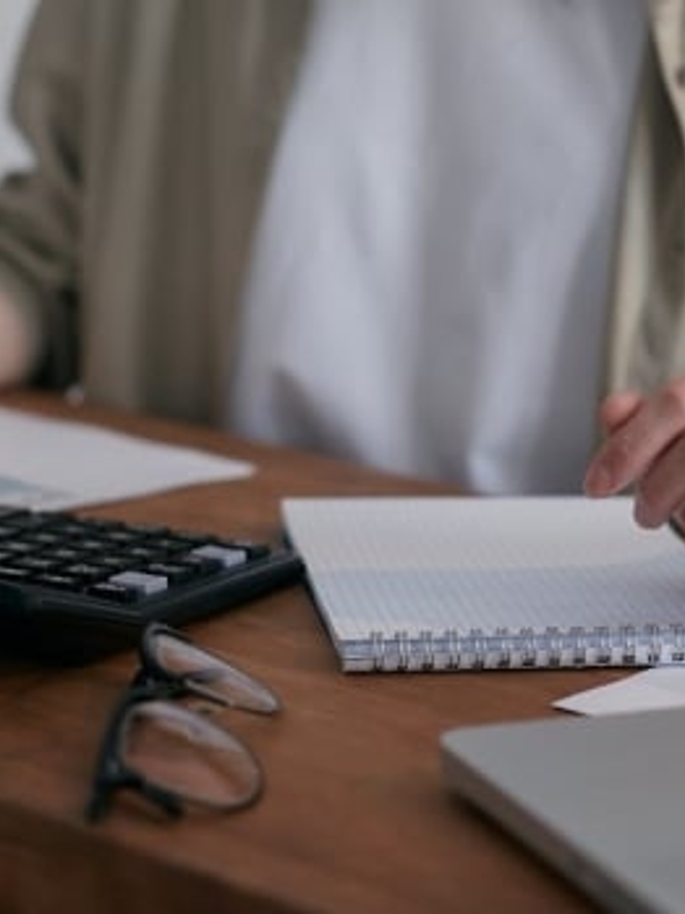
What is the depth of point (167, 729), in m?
0.664
